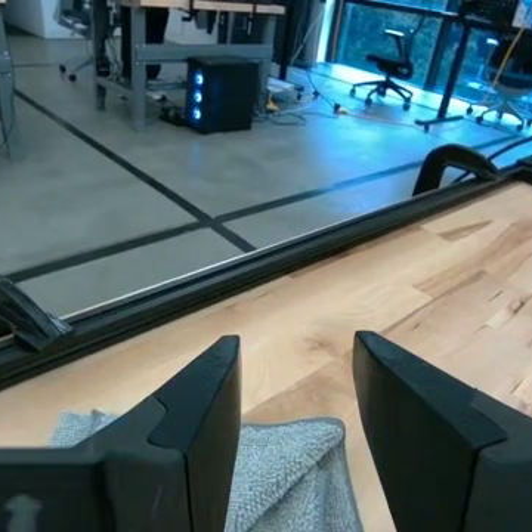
Prompt: What is the current distance between the fingertips and the grey cloth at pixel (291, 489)? Answer in cm.
Response: 14.2

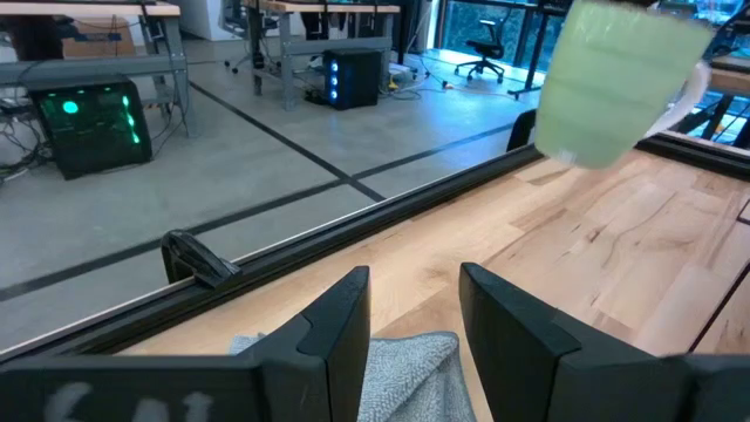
Prompt: What is the current distance between the fingertips and the green mug? Answer in cm.
Response: 22.9

